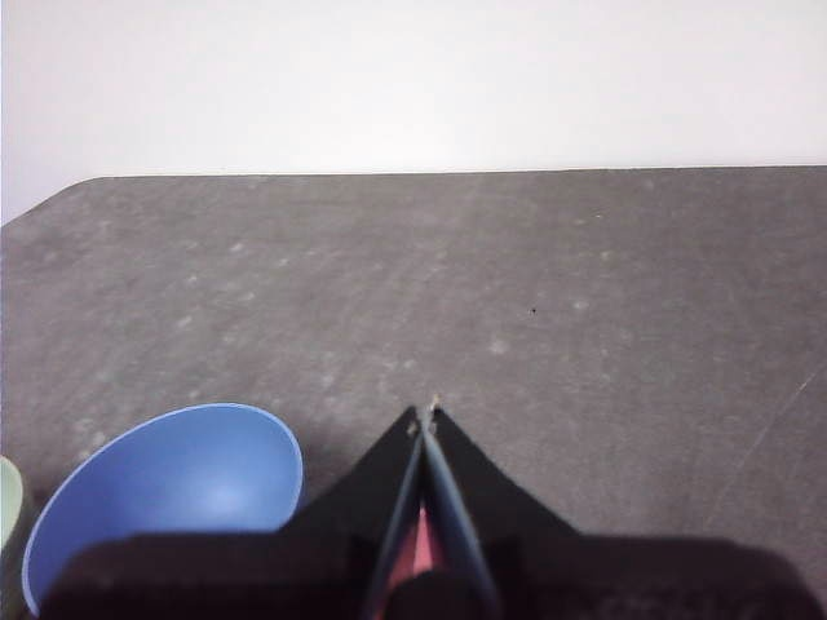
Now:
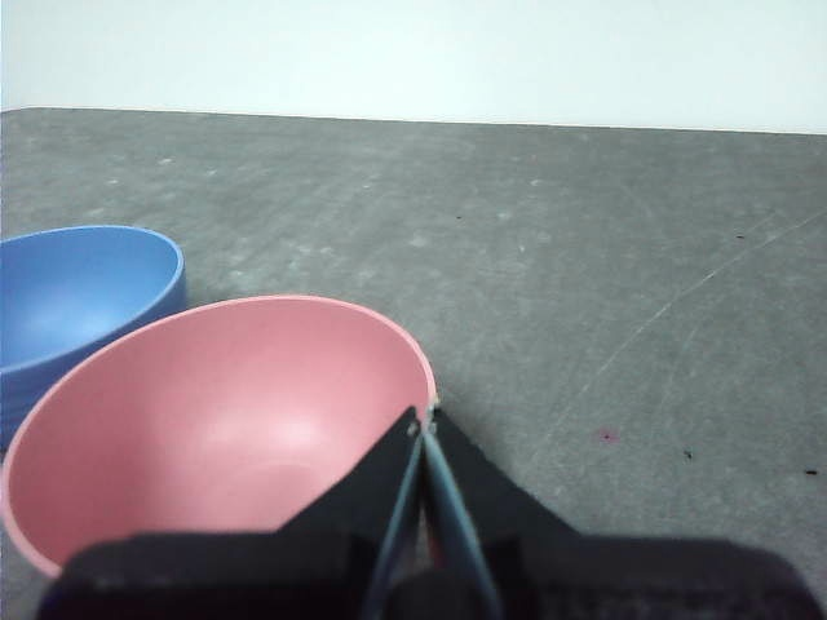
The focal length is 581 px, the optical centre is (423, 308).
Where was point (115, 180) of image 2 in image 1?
[195, 276]
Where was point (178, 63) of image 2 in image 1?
[232, 131]
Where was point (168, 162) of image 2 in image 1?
[240, 248]
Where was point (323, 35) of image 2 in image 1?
[373, 96]
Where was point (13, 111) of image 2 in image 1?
[79, 184]
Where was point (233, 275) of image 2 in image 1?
[327, 403]
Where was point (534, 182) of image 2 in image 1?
[605, 255]
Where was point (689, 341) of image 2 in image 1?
[792, 481]
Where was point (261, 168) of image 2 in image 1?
[329, 251]
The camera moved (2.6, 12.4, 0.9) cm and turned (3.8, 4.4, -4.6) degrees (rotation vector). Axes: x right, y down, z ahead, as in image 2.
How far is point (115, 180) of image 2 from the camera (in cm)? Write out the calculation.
Match in image 1: (195, 276)
Lens distortion: small
Without the rotation = (195, 276) rotated by (-3.8, -4.4, 4.6) degrees = (144, 294)
Disparity in y = 294 - 180 = 114 px
Pixels from centre = 294 - 308 = -14 px
Depth = (focal length * move down - pixels from centre * move ahead) / disparity = (581 * 12.4 - (-14) * 0.9) / 114 = (7204.4 - (-12.6)) / 114 = 7217 / 114 = 63.3 cm
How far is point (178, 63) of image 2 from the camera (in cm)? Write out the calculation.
Match in image 1: (232, 131)
Lens distortion: small
Without the rotation = (232, 131) rotated by (-3.8, -4.4, 4.6) degrees = (199, 152)
Disparity in y = 152 - 63 = 89 px
Pixels from centre = 152 - 308 = -156 px
Depth = (focal length * move down - pixels from centre * move ahead) / disparity = (581 * 12.4 - (-156) * 0.9) / 89 = (7204.4 - (-140.4)) / 89 = 7344.8 / 89 = 82.5 cm
